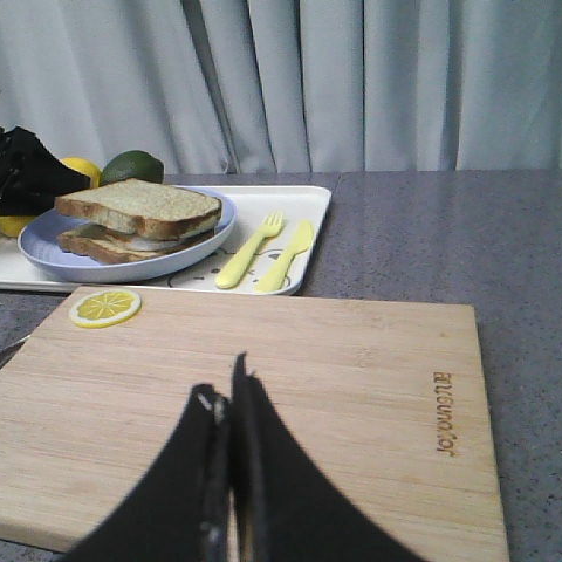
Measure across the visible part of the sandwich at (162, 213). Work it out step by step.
True span: about 17.5 cm
Opposite edges: (59, 235), (220, 201)
Span in pixels = sqrt((220 - 59)^2 + (235 - 201)^2) = 165 px
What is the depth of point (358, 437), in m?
0.32
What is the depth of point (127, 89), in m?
0.81
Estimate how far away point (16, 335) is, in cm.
49.3
